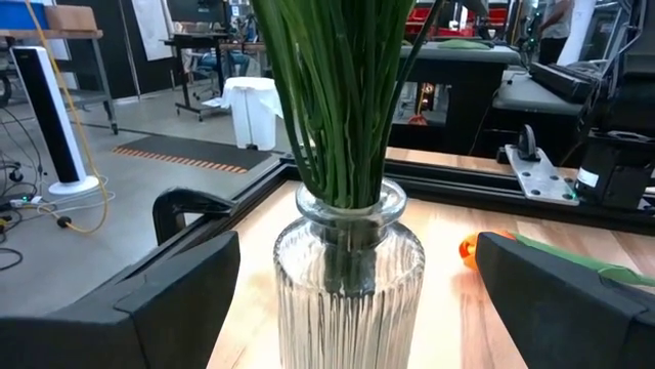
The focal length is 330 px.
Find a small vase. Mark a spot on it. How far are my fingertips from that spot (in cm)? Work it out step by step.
Where the fingertips would meet: pixel (361, 245), depth ≈ 11.0 cm
Small vase: pixel (349, 255), depth ≈ 9.9 cm
Ahead = object depth - fingertip depth = 9.9 - 11.0 = -1.1 cm
Right of the fingertips ≈ -0.4 cm
Down from the fingertips ≈ 0.1 cm
Distance = √(ahead² + right² + down²) = √((-1.1)² + (-0.4)² + 0.1²) = 1.2 cm
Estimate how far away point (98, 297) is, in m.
0.063
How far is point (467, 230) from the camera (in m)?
0.333
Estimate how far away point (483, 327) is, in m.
0.222
